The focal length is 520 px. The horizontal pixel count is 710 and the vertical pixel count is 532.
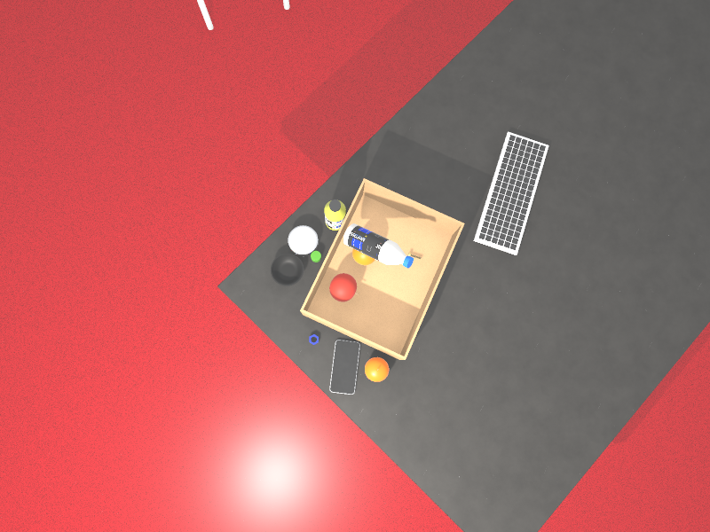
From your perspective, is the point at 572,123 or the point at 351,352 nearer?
the point at 351,352

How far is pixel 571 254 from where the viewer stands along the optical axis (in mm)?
1537

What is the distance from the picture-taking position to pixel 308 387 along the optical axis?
2.220 meters

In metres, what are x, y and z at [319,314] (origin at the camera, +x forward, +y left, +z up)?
(1.478, 0.099, -0.136)

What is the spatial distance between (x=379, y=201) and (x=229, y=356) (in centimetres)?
108.5

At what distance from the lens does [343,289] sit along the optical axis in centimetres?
141.4

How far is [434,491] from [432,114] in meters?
1.086

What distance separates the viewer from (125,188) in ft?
7.714

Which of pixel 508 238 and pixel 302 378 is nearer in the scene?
pixel 508 238

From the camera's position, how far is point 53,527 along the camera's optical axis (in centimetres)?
208.9

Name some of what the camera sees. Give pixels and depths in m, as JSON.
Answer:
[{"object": "bottle", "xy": [375, 246], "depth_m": 1.358}, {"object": "phone", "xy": [344, 367], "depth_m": 1.448}, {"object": "can", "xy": [303, 240], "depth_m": 1.482}]

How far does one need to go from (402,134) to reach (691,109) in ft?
2.992

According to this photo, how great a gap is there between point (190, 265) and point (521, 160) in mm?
1455

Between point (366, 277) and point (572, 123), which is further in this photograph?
point (572, 123)

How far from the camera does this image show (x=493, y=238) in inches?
59.85

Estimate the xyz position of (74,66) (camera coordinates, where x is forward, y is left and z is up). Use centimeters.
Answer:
(244.9, 131.2, 93.0)

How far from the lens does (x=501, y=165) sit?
5.126ft

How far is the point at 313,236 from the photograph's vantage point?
1485 mm
